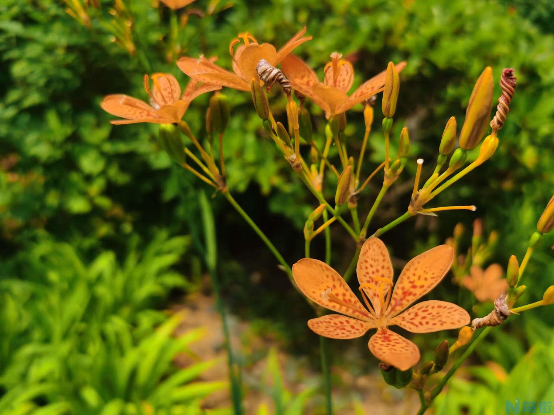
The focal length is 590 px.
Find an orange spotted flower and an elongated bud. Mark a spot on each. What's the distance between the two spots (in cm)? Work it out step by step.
Orange spotted flower: pixel (382, 301), depth ≈ 18.3 cm
Elongated bud: pixel (478, 110), depth ≈ 16.3 cm
Difference in the image plane ≈ 6.0 cm
Depth difference = 18.3 - 16.3 = 2.0 cm
Straight-line distance = √(difference in the image plane² + depth difference²) = √(6.0² + 2.0²) = 6.3 cm
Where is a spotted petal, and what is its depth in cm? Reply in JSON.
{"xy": [431, 316], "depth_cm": 17.0}
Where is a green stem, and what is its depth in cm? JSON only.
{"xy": [373, 210], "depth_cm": 18.5}
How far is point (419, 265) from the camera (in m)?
0.182
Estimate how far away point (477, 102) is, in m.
0.162
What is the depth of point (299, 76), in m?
0.201
